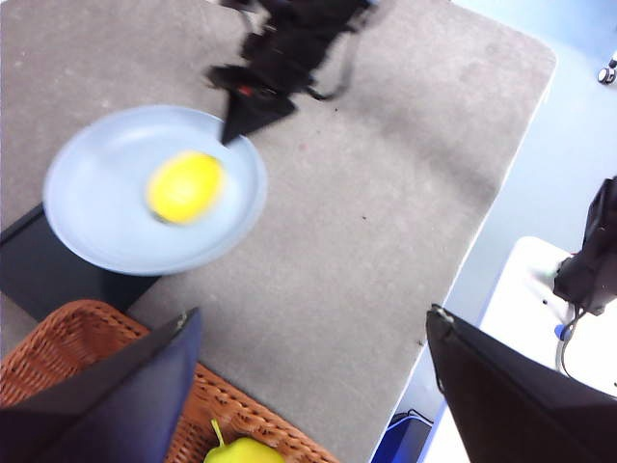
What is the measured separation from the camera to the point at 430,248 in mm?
529

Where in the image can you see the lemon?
[185, 188]

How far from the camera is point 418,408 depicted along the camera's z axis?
3.39 inches

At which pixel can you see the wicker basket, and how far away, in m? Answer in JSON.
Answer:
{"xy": [58, 352], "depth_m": 0.385}

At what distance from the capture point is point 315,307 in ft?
1.555

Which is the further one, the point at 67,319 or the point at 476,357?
the point at 67,319

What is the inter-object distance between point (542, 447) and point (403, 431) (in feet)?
0.165

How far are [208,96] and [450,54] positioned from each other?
40.4 cm

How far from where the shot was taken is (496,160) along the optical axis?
2.019ft

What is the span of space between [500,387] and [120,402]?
0.065 metres

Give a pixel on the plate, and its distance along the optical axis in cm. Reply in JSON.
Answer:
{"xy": [117, 213], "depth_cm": 49.8}

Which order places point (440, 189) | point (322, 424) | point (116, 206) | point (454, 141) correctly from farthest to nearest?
point (454, 141) > point (440, 189) > point (116, 206) > point (322, 424)

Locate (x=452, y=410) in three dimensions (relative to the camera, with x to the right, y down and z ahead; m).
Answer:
(0.022, 0.029, 0.071)

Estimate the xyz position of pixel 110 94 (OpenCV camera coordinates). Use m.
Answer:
(-0.282, -0.190, 0.605)

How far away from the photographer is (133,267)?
44.9 centimetres

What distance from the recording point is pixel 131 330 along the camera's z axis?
37.9 centimetres

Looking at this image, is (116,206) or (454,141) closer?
(116,206)

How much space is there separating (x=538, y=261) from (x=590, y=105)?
5.738ft

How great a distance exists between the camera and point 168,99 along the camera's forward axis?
611 millimetres

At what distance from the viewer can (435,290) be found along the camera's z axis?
500mm
